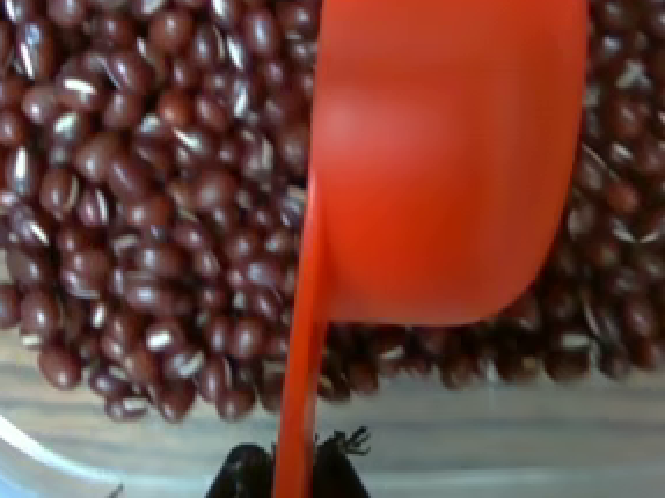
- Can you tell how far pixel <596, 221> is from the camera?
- About 13.2 centimetres.
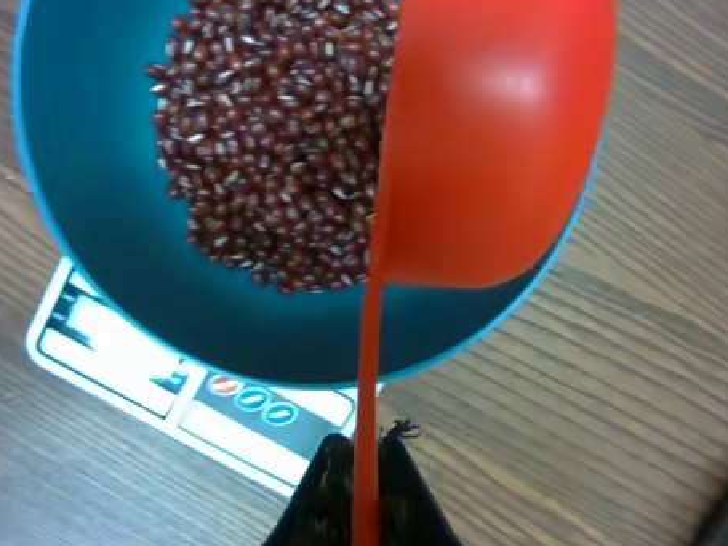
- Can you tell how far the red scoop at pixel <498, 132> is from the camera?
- About 9.3 centimetres.
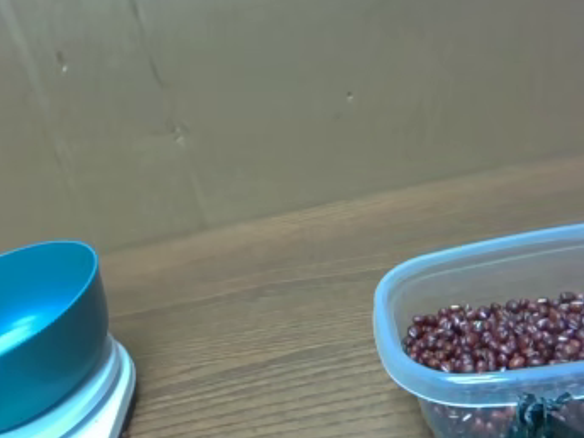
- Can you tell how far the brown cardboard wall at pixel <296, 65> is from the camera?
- About 57.4 centimetres.
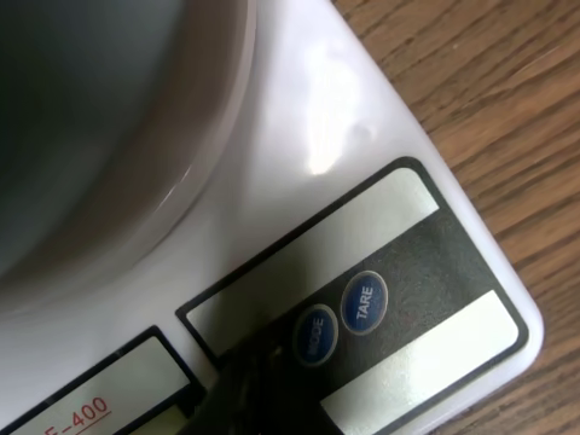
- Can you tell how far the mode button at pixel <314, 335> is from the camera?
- About 9.5 centimetres.
